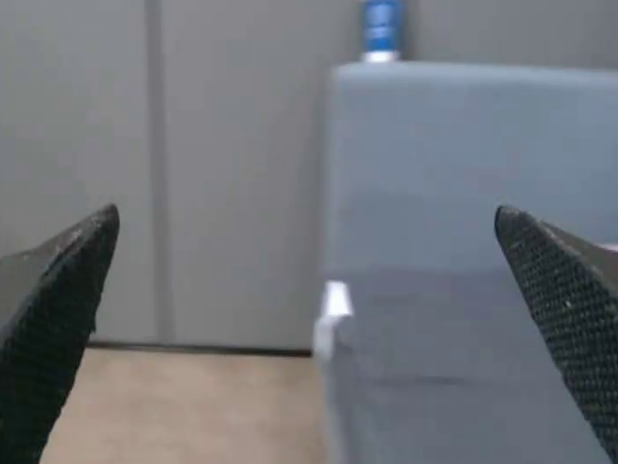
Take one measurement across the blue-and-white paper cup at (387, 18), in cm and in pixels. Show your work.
True size ≈ 8.5 cm
Edge pixels: (362, 18), (404, 18)
Size in pixels = 404 - 362 = 42 px
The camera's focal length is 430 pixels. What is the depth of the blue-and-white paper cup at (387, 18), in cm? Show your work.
Depth = focal length · true size / size in pixels = 430 · 8.5 / 42 = 87.0 cm
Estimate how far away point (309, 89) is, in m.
0.97
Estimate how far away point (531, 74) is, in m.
0.83
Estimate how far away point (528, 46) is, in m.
0.93
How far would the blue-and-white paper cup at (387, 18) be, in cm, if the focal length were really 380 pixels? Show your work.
Depth = focal length · true size / size in pixels = 380 · 8.5 / 42 = 76.9 cm
